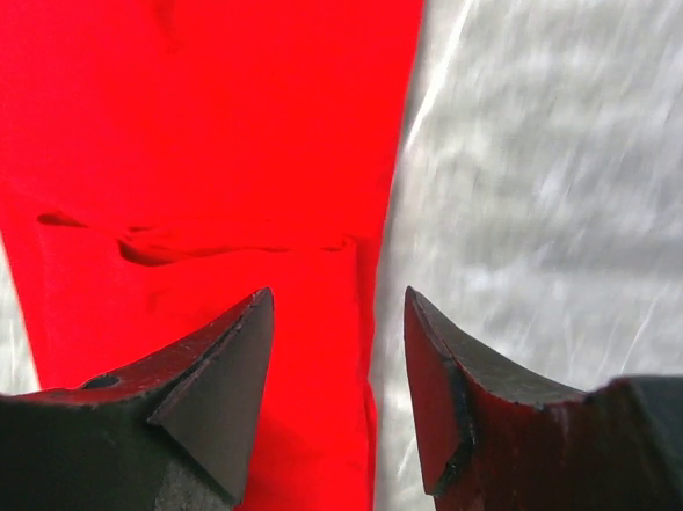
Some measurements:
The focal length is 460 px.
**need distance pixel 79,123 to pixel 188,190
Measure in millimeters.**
Looks like 70 millimeters.

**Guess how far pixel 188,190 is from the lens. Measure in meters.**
0.242 meters.

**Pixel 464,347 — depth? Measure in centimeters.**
Roughly 9.5 centimeters from the viewpoint.

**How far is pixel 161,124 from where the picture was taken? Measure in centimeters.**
23.5 centimeters from the camera.

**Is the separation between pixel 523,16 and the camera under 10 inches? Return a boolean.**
True

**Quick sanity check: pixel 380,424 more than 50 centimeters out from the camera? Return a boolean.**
False

